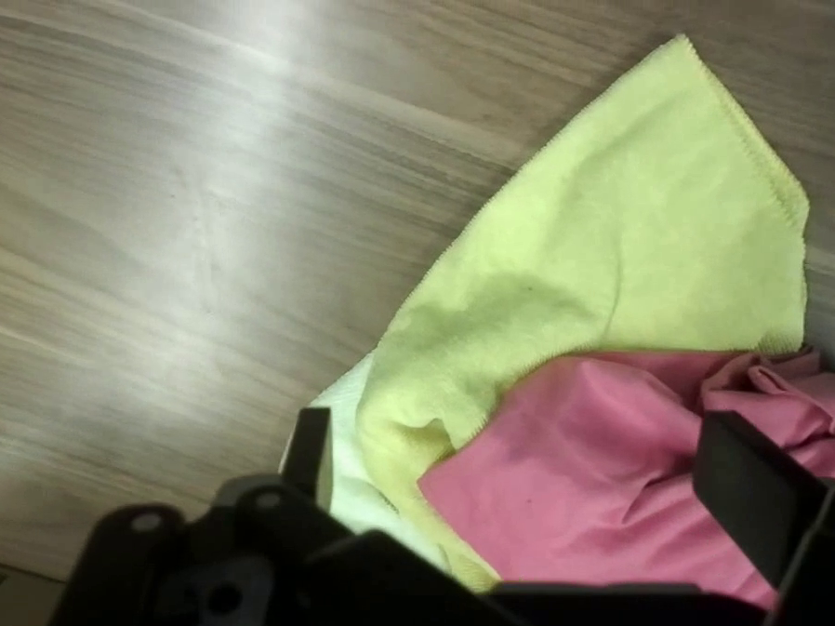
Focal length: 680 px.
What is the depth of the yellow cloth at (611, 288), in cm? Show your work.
Physical size ≈ 24.3 cm
Endpoints: (370, 474), (779, 159)
Apparent size = √((779 - 370)² + (474 - 159)²) = 516 px
Depth = focal length · physical size / apparent size = 680 · 24.3 / 516 = 32.0 cm
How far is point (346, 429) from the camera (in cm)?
34.1
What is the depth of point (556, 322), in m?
0.32
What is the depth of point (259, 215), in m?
0.34
